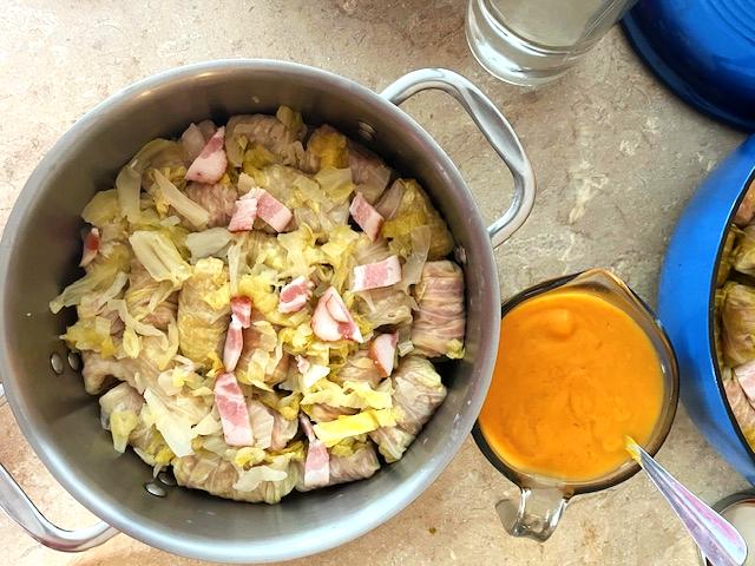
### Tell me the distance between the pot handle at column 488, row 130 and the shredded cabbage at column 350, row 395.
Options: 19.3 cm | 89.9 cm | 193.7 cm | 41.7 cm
19.3 cm

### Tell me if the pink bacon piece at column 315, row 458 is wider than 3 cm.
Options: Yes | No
No

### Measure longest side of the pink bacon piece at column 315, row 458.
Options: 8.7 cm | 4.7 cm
4.7 cm

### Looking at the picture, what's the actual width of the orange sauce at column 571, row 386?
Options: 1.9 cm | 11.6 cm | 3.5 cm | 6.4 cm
11.6 cm

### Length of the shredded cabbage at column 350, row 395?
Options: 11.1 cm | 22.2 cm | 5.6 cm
5.6 cm

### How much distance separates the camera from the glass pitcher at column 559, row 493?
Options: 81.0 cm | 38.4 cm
81.0 cm

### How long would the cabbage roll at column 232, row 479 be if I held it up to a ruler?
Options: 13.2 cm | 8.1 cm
8.1 cm

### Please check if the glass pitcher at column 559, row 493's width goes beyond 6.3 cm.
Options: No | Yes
Yes

